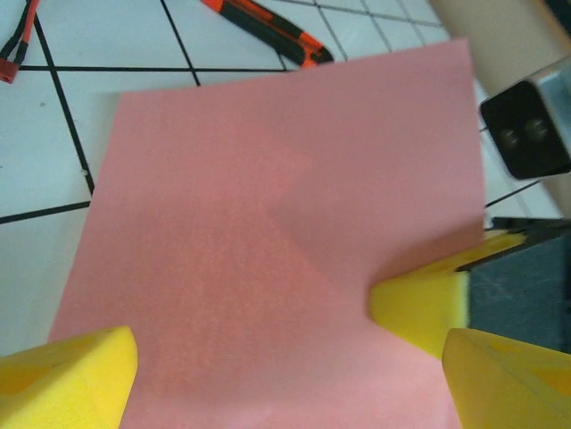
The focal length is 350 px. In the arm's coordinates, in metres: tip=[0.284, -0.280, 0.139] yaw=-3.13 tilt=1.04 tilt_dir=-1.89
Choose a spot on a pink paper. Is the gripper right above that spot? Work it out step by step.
Pink paper: pixel (254, 201)
Going straight down, the gripper lands at: (198, 369)
Offset right in the image ≈ 0.015 m
Offset up in the image ≈ 0.080 m
Image right, in the arm's axes = (cos(yaw), sin(yaw)) = (cos(-3.13), sin(-3.13)) = (-1.000, -0.012)
Image up, in the arm's axes = (-sin(yaw), cos(yaw)) = (0.012, -1.000)
Move = offset right × image right + offset up × image up = 0.015 × (-1.000, -0.012) + 0.080 × (0.012, -1.000) = (-0.014, -0.080) m
Goal = tip + move = (0.284, -0.280) + (-0.014, -0.080) = (0.270, -0.360) m
Length of the move = √((-0.014)² + (-0.080)²) = 0.081 m
Lined up (within 0.02 m)? 0.081 ≥ 0.02, so no
